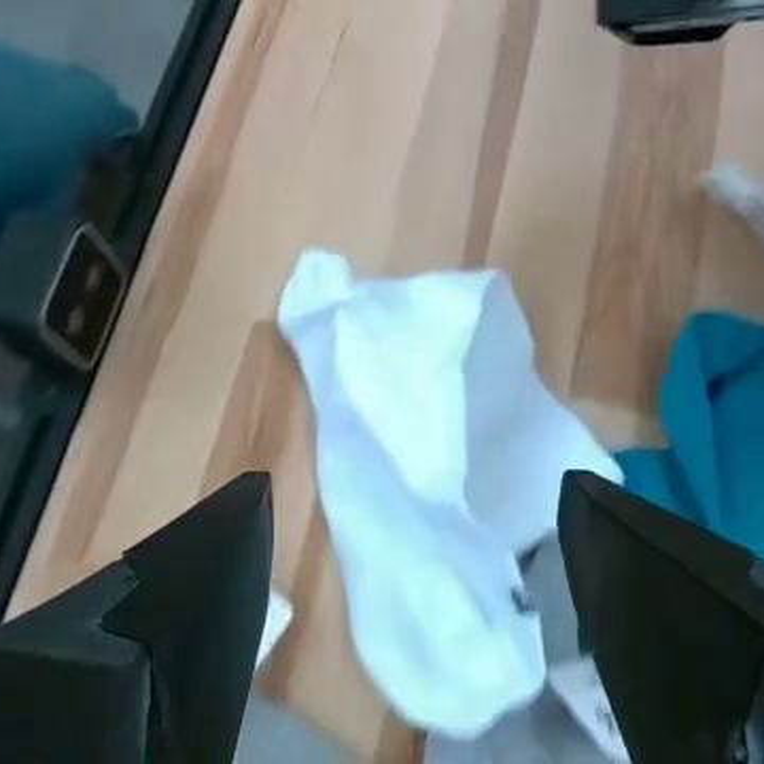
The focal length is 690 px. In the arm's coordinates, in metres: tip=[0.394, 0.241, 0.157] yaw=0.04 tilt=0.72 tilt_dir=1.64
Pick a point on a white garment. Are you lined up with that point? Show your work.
White garment: pixel (450, 442)
Where the gripper would land, going straight down: (388, 575)
Offset right in the image ~ 0.020 m
Offset up in the image ~ 0.037 m
Image right, in the arm's axes = (cos(yaw), sin(yaw)) = (cos(0.04), sin(0.04)) = (0.999, 0.040)
Image up, in the arm's axes = (-sin(yaw), cos(yaw)) = (-0.040, 0.999)
Move = offset right * image right + offset up * image up = 0.020 * (0.999, 0.040) + 0.037 * (-0.040, 0.999) = (0.019, 0.038) m
Goal = tip + move = (0.394, 0.241) + (0.019, 0.038) = (0.413, 0.279) m
Distance to move = sqrt(0.019**2 + 0.038**2) = 0.042 m
Lined up (within 0.02 m)? 0.042 >= 0.02, so no
